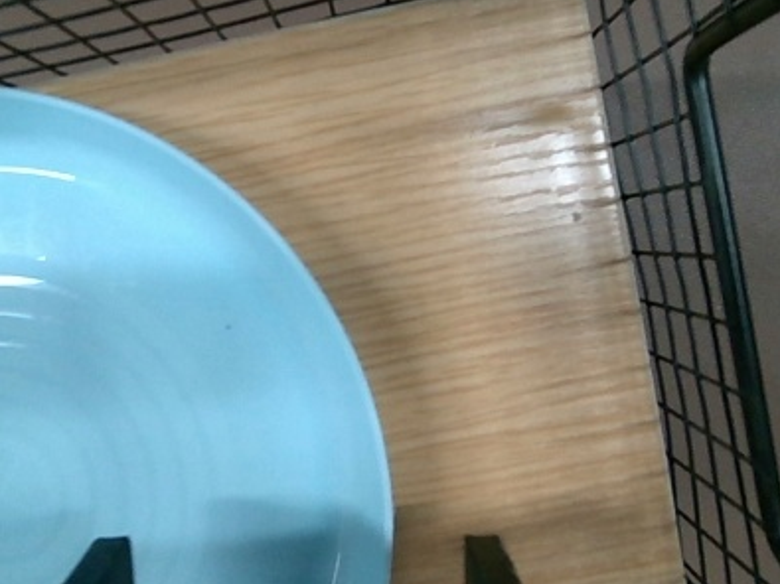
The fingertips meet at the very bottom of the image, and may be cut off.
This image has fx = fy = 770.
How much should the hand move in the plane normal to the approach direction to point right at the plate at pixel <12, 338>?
left 6.6cm, up 4.6cm
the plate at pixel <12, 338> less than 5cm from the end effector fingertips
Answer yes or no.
no
